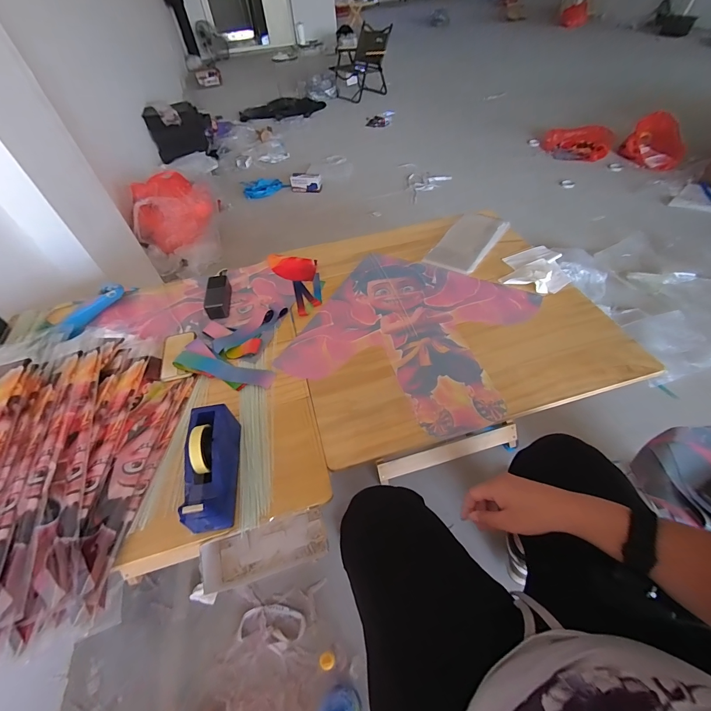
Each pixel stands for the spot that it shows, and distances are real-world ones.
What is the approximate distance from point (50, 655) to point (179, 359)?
798 millimetres

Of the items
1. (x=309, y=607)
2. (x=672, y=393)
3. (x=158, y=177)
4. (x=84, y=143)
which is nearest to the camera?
(x=309, y=607)

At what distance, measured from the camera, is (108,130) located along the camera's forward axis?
2132 mm

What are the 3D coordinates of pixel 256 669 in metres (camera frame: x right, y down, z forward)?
(-0.247, 0.781, 0.847)

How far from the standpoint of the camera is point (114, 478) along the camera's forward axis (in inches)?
24.81

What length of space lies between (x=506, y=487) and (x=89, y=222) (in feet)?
5.060

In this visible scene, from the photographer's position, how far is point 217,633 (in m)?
0.911

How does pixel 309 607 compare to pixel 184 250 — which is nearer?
pixel 309 607

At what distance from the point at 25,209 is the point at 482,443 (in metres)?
1.621

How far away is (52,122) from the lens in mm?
1138

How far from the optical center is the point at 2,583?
1.611ft

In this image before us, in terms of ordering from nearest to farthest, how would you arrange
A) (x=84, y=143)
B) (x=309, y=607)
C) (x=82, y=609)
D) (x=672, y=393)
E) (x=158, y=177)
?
(x=82, y=609) < (x=309, y=607) < (x=672, y=393) < (x=158, y=177) < (x=84, y=143)

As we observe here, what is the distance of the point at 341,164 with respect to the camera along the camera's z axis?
2390 mm

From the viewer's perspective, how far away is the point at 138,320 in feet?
2.924

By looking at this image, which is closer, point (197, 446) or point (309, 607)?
point (197, 446)

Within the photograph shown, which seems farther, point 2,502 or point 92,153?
point 92,153

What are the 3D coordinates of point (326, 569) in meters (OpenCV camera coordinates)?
(-0.082, 0.612, 0.972)

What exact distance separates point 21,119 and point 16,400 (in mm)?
913

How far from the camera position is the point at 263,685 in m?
0.834

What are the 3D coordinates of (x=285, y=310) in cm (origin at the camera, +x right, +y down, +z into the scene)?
(-18.8, -11.9, 90.9)

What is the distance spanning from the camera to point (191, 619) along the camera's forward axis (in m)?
0.935

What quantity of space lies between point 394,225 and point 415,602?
1909mm

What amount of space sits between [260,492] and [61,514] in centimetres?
31.6
